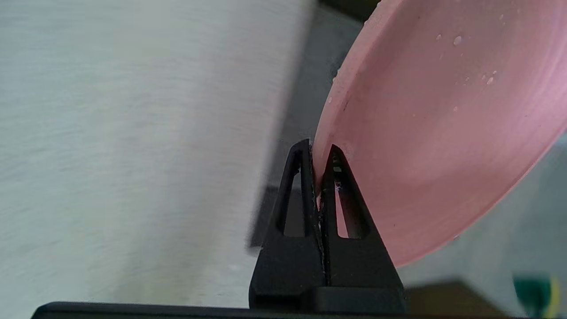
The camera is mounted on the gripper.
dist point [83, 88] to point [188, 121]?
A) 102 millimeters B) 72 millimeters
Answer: A) 102 millimeters
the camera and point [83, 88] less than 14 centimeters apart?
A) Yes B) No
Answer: B) No
